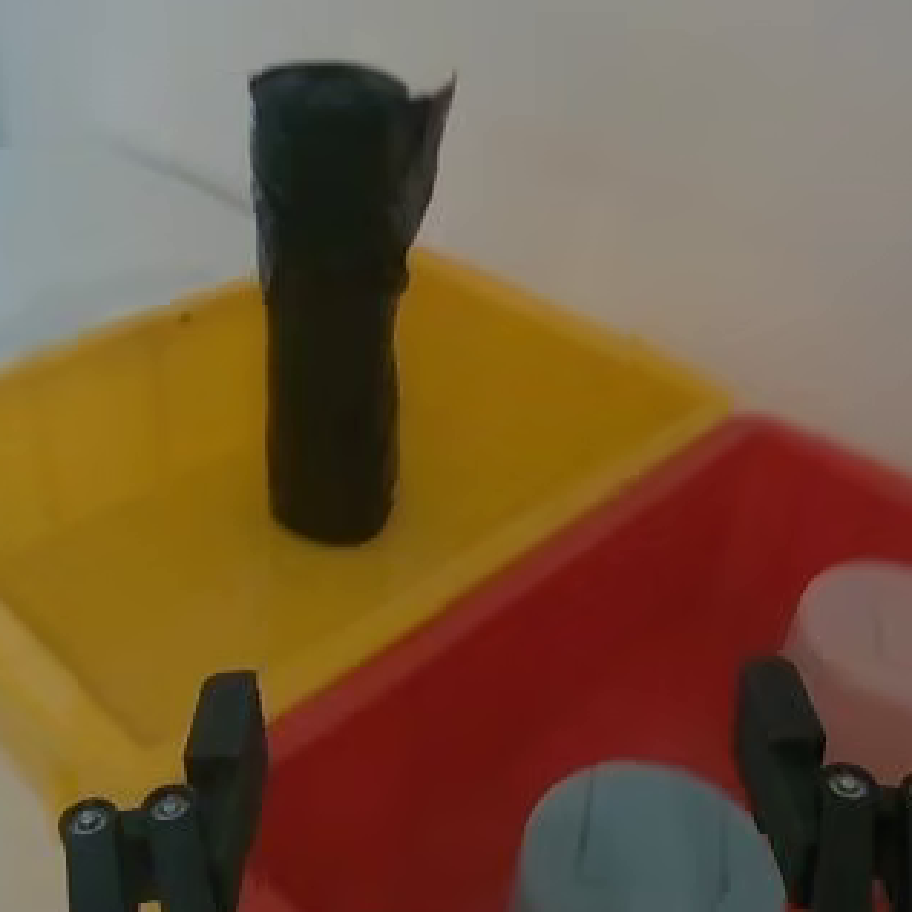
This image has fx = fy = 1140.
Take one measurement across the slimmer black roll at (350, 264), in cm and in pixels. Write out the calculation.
True size ~ 16.3 cm
Edge pixels: (350, 64), (350, 542)
Size in pixels = 542 - 64 = 478 px
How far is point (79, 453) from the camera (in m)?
0.397
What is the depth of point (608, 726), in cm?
34.6
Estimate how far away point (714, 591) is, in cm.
39.1
